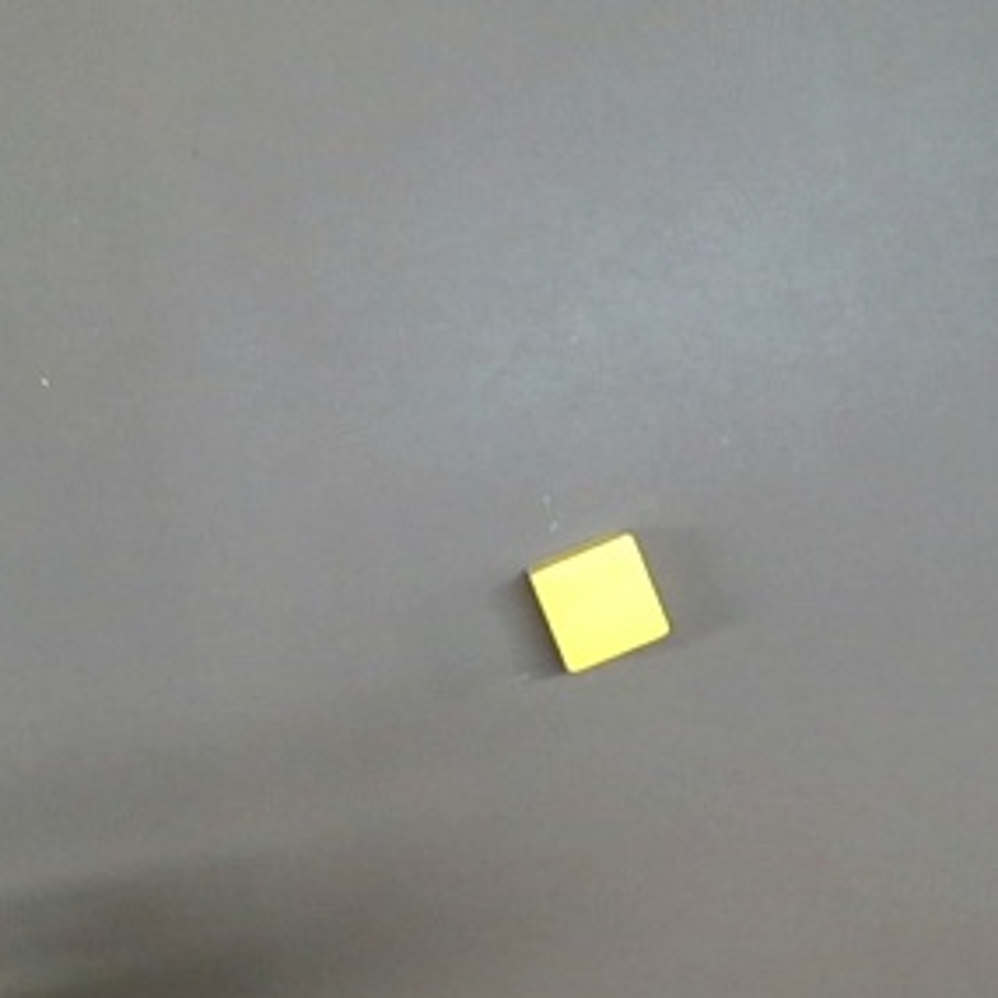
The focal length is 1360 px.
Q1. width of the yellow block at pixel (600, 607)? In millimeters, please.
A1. 52 mm

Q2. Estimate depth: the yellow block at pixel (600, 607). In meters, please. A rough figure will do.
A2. 0.66 m

